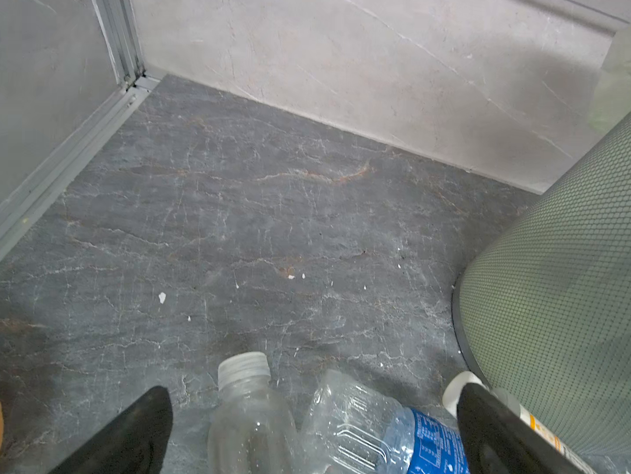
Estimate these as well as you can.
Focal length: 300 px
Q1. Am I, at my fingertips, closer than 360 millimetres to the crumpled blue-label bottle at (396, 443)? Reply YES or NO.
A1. YES.

